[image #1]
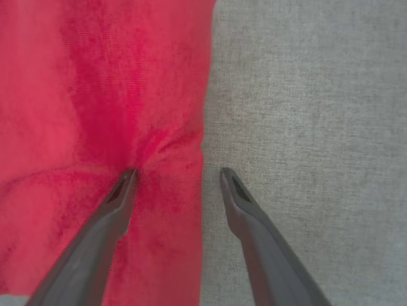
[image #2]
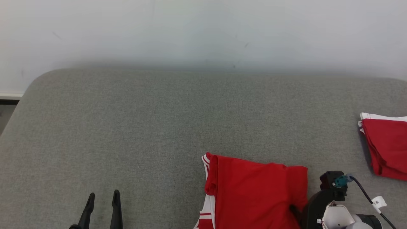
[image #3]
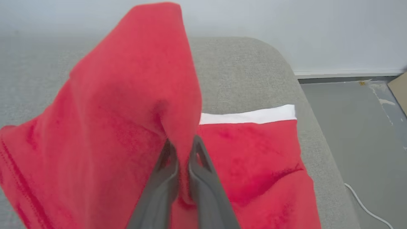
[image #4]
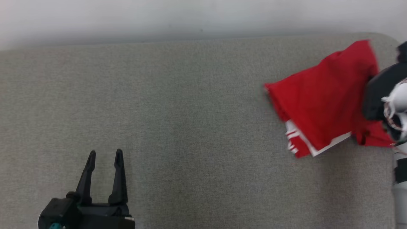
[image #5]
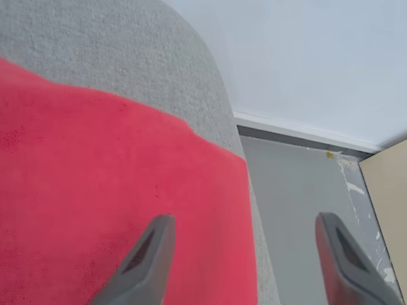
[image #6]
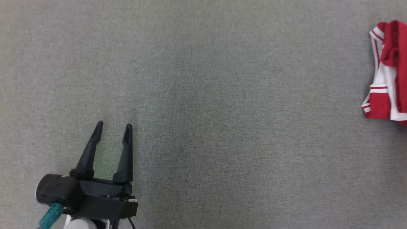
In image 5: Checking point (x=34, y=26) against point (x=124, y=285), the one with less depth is point (x=124, y=285).
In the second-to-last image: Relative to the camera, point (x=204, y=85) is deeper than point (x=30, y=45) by 6.7 cm.
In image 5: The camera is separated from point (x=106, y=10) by 23.7 cm.
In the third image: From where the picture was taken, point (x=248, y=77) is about 32.1 cm away.
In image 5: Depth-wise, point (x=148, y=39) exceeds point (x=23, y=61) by 6.0 cm.
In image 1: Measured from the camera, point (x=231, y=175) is 10.2 cm away.
